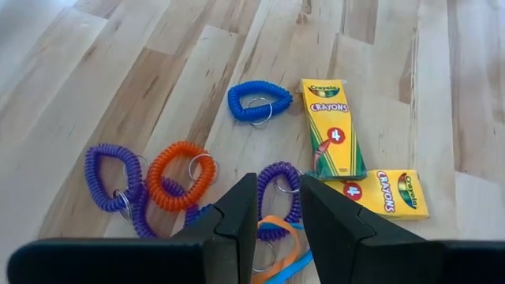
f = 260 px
> Which word, left or right, makes 'the orange coil seen at (172, 203) is not to the ___ of the gripper' false from the camera's view?
left
> Would pushing the purple coil seen at (279, 169) to the right, as seen from the camera, move it toward the orange coil seen at (172, 203)?
no
